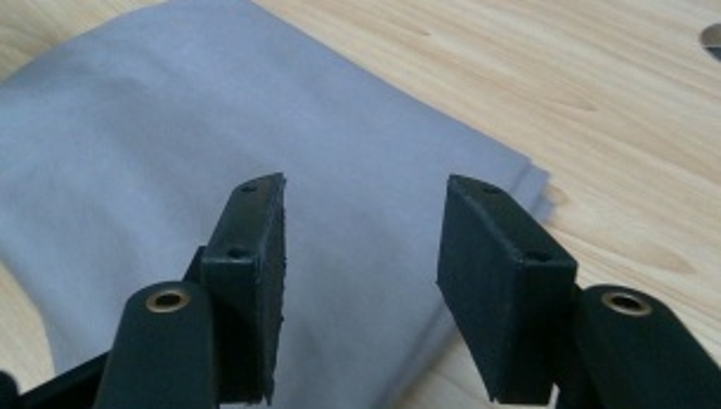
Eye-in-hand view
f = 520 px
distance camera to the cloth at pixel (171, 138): 23.0 cm
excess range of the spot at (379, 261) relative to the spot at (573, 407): 13.4 cm
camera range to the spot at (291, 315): 18.2 cm
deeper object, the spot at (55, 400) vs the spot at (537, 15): the spot at (537, 15)
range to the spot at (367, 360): 17.7 cm
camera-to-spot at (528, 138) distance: 25.0 cm
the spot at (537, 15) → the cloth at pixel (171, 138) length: 22.6 cm
